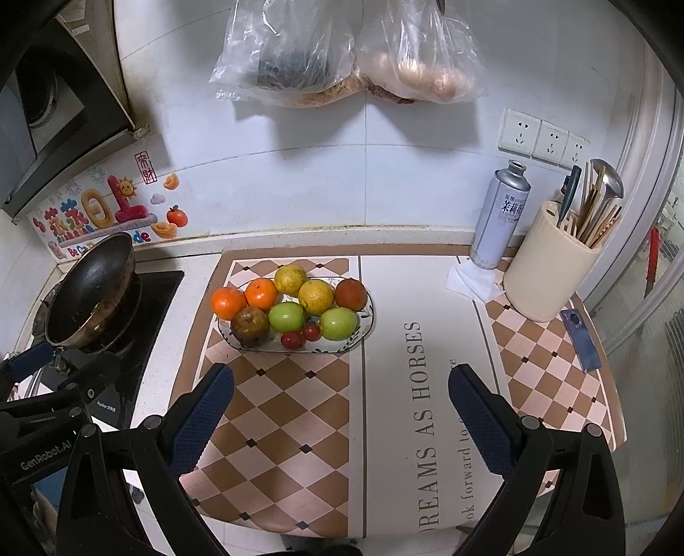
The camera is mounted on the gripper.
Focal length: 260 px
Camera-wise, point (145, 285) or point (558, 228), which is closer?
point (558, 228)
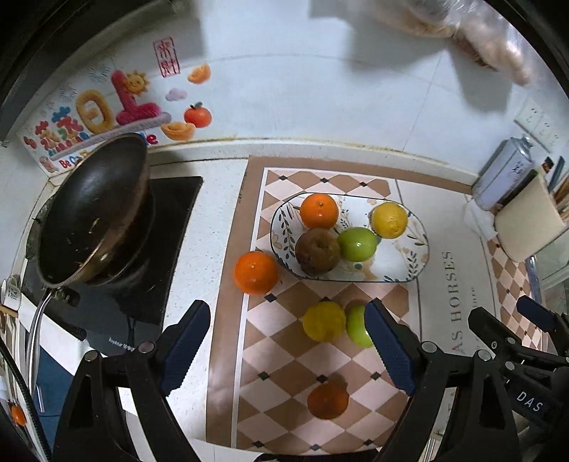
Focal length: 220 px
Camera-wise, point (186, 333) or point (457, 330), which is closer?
point (186, 333)
